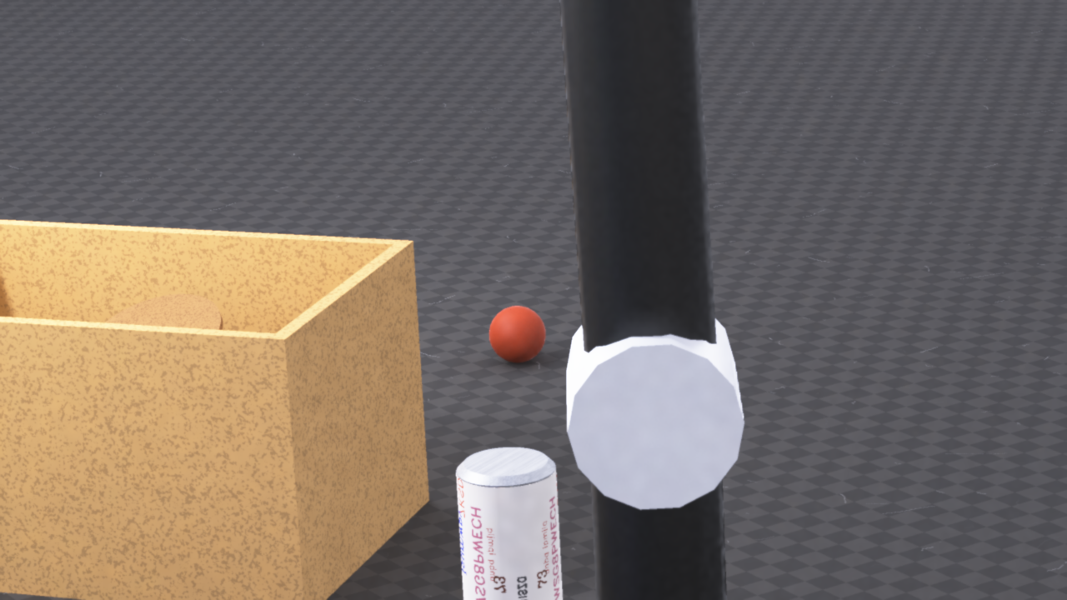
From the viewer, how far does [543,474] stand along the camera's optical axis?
1.833 metres

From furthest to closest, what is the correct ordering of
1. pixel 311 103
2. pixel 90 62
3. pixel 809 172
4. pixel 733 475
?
pixel 90 62 → pixel 311 103 → pixel 809 172 → pixel 733 475

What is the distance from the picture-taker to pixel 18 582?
206.2 cm

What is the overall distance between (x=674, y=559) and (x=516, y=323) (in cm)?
70.0

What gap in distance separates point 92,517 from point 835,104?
1.235 meters

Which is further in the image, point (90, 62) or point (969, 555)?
point (90, 62)

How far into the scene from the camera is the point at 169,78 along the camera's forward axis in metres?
3.331

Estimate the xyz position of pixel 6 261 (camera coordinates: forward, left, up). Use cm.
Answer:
(222.3, 33.8, 2.5)

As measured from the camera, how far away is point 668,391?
169.2 centimetres

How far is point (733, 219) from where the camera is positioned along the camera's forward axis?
2764 millimetres

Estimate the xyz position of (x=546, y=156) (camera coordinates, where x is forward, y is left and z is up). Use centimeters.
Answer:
(298.2, -1.1, 12.3)

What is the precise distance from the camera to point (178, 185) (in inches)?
116.09

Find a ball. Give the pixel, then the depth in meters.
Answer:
[517, 334], 2.417 meters

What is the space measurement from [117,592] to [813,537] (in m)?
0.417

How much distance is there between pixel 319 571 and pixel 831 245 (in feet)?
2.546

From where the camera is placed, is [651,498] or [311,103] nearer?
[651,498]

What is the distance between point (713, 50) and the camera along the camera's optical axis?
3.333 m

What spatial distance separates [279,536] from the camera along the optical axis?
1.992 metres
